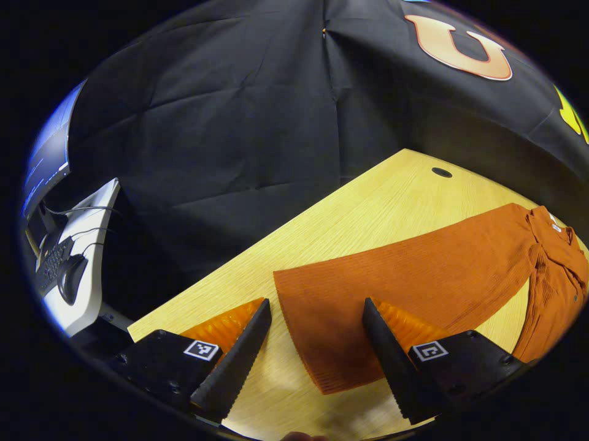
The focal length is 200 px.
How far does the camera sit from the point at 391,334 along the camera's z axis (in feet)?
0.267

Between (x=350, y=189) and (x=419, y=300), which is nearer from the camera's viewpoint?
(x=419, y=300)

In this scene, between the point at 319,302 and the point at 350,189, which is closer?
the point at 319,302

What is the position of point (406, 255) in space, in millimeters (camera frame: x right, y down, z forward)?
(109, 40, 167)

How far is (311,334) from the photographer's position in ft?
0.387

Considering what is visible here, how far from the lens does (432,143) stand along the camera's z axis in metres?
0.405

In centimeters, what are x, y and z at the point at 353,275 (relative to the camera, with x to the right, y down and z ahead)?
(5.0, 5.4, 15.8)

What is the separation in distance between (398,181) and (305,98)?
37.4 centimetres

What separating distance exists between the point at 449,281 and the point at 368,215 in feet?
0.417

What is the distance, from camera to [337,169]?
0.586 meters

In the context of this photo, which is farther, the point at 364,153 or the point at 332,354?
the point at 364,153

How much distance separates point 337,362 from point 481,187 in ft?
1.543

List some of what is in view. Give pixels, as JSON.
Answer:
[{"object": "black mouse", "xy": [71, 278]}, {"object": "lit computer monitor", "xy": [48, 165]}, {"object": "white side table", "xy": [88, 257]}, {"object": "black keyboard", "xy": [51, 266]}]

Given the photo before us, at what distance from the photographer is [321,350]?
0.106 metres

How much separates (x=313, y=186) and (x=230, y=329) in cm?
53.7

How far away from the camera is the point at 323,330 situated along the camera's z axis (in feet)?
0.393

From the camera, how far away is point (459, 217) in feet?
0.669

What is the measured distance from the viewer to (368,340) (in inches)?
4.21
